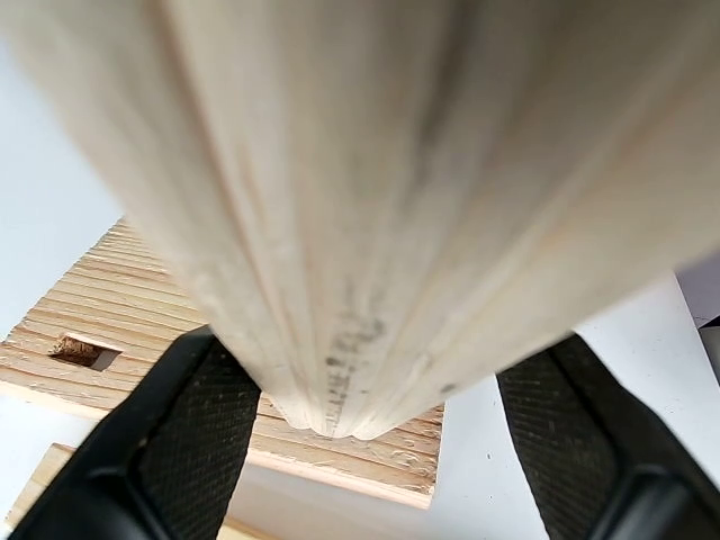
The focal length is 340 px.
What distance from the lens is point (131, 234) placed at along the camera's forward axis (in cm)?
18.7

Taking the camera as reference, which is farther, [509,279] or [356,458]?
[356,458]

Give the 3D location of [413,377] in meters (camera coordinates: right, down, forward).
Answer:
(0.009, 0.017, 0.068)

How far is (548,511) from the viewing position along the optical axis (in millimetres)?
67

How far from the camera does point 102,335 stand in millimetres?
151

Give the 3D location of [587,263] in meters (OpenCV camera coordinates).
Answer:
(0.031, -0.004, 0.048)

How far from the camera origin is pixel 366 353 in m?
0.061

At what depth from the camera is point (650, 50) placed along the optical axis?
0.111 feet

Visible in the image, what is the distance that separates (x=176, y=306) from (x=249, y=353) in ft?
0.367

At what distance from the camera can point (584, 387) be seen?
0.195ft

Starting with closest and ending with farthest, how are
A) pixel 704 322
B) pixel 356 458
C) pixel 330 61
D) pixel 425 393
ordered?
pixel 330 61, pixel 425 393, pixel 356 458, pixel 704 322

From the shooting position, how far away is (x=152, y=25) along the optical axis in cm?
3.2

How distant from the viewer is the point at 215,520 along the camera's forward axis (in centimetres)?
6.6

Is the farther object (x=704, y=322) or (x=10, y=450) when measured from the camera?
(x=704, y=322)

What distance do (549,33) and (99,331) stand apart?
0.188 meters

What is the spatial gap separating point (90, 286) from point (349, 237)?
0.595 ft

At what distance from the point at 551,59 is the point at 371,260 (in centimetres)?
2.9

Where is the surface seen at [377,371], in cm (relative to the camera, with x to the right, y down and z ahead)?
(0.1, 1.5, 6.6)

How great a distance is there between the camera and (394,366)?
0.211 ft

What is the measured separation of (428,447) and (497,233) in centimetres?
10.5

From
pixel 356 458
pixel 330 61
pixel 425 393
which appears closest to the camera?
pixel 330 61

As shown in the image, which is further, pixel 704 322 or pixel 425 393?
pixel 704 322
